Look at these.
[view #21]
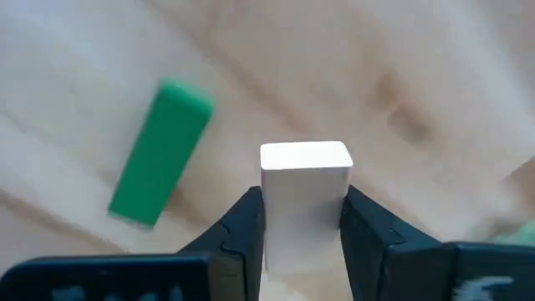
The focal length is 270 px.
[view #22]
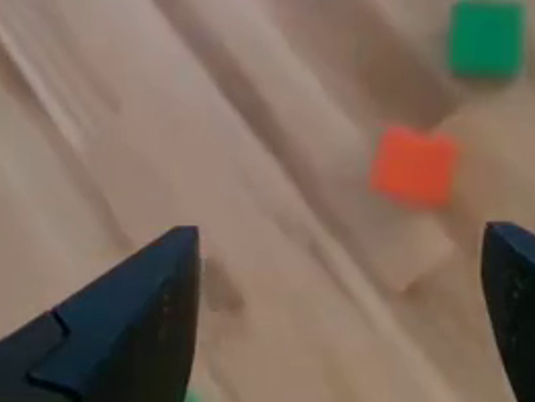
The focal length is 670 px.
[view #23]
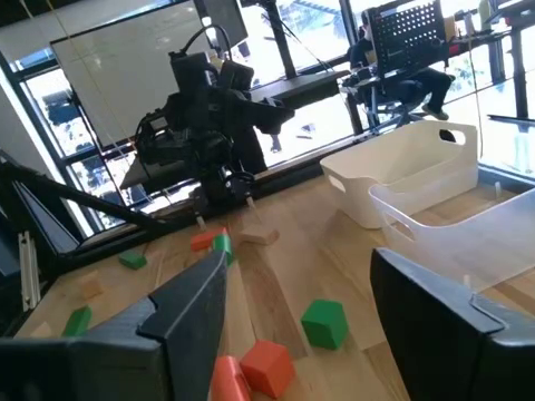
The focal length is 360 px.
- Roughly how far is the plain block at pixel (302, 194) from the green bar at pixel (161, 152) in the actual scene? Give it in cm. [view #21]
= 7.3
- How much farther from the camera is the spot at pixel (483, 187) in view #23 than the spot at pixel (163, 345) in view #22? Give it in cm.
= 40.8
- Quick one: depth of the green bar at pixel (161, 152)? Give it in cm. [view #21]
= 12.6
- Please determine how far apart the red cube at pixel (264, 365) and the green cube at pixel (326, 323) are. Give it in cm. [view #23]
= 6.3
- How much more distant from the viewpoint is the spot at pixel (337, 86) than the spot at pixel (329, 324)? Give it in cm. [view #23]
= 82.3
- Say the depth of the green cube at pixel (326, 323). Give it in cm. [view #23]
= 31.5
